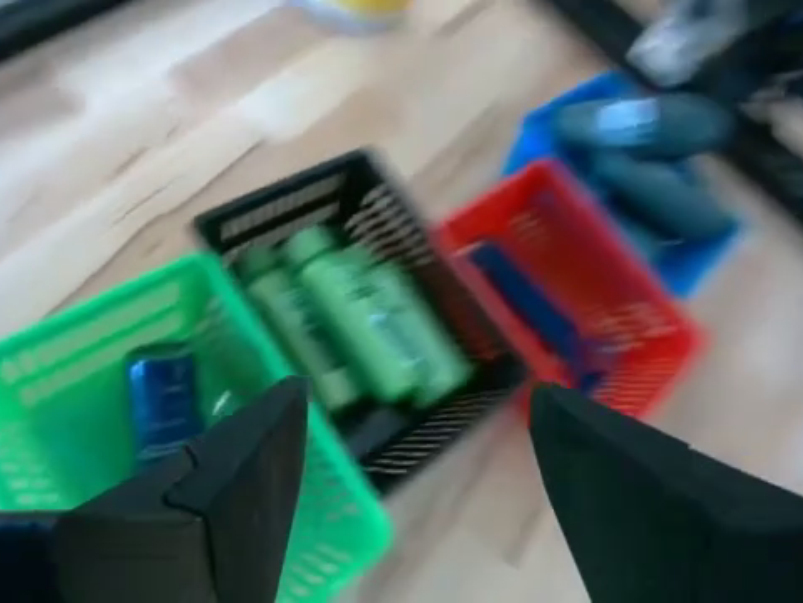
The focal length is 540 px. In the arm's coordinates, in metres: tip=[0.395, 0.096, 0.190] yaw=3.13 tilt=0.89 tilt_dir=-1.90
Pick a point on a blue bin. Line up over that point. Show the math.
Blue bin: at (685, 262)
Going straight down, the gripper lands at: (253, 514)
Offset right in the picture ≈ 0.284 m
Offset up in the picture ≈ 0.174 m
Picture right, in the arm's axes = (cos(yaw), sin(yaw)) = (cos(3.13), sin(3.13)) = (-1.000, 0.012)
Picture up, in the arm's axes = (-sin(yaw), cos(yaw)) = (-0.012, -1.000)
Move = offset right × picture right + offset up × picture up = 0.284 × (-1.000, 0.012) + 0.174 × (-0.012, -1.000) = (-0.286, -0.171) m
New position = tip + move = (0.395, 0.096) + (-0.286, -0.171) = (0.109, -0.075) m
Length of the move = √((-0.286)² + (-0.171)²) = 0.333 m
Lined up already (within 0.02 m)? 0.333 ≥ 0.02, so no
